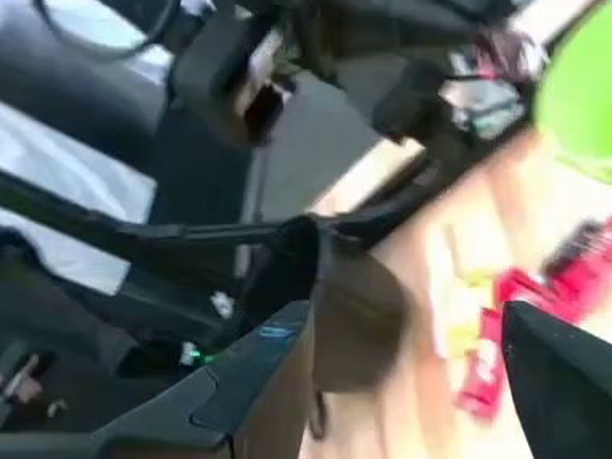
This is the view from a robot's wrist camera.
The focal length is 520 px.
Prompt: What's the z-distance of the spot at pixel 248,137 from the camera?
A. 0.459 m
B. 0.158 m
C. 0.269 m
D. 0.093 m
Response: C

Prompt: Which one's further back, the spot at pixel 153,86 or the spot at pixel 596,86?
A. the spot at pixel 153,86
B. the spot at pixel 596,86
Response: A

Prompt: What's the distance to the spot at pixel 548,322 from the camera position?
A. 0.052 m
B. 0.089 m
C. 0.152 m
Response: B

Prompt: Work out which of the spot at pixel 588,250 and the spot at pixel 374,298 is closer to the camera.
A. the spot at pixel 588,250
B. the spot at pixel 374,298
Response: A

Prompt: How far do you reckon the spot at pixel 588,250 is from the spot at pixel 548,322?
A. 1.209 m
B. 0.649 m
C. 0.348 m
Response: C

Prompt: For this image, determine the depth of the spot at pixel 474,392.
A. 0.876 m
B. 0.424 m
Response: B

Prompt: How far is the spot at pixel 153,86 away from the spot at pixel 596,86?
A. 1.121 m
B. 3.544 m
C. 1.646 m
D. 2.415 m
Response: B

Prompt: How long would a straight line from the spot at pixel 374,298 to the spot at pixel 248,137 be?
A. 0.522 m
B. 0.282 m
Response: B

